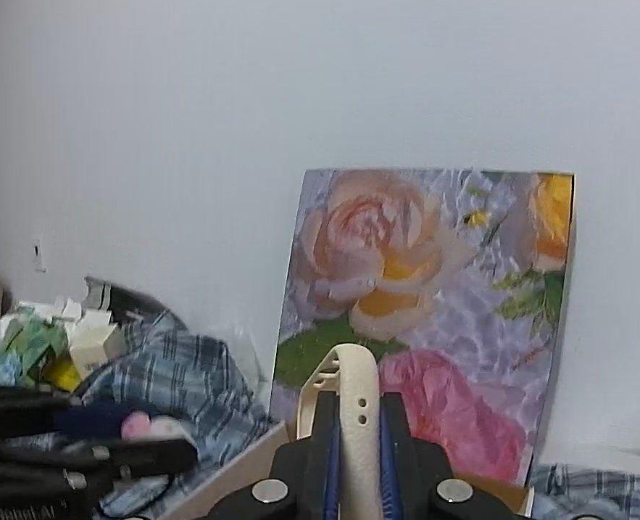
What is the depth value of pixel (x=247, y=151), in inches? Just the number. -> 23.7
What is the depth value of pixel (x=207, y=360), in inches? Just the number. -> 21.7
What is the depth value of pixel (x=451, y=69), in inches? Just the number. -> 17.7
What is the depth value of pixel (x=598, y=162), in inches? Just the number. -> 15.0
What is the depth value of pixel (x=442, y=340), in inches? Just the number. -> 15.8
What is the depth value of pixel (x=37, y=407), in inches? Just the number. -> 7.3
